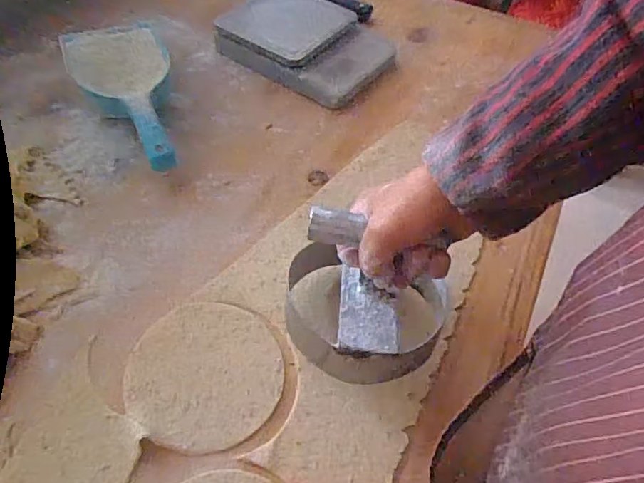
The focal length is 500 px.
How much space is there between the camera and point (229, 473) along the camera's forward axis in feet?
1.305

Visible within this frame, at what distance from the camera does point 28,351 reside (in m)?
0.448

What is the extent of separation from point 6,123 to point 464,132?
55.8 cm

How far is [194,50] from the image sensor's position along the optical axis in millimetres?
736

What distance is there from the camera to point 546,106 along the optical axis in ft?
1.027

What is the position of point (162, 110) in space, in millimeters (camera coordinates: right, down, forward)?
(-202, -166, 641)

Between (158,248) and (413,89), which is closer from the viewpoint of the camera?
(158,248)

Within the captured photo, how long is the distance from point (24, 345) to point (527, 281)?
0.487 m

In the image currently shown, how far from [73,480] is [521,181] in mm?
397

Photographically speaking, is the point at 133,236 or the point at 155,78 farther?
the point at 155,78

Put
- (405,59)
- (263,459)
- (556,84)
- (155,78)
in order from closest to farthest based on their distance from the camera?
(556,84), (263,459), (155,78), (405,59)

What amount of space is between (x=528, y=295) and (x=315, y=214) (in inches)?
10.29

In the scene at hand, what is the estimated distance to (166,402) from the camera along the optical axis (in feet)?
1.399

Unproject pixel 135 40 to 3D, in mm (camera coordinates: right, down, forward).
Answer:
(-243, -262, 658)

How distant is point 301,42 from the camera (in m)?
0.683

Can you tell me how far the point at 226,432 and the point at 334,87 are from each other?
458mm

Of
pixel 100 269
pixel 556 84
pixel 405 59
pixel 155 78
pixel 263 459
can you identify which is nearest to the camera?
pixel 556 84

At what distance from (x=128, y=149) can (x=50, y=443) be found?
0.338 m

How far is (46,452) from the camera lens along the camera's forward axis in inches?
15.81

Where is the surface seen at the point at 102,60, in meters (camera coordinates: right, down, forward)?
(-0.279, -0.230, 0.641)

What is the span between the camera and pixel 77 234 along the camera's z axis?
53.1cm

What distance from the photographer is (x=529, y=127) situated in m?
0.317

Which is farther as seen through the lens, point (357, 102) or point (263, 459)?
point (357, 102)
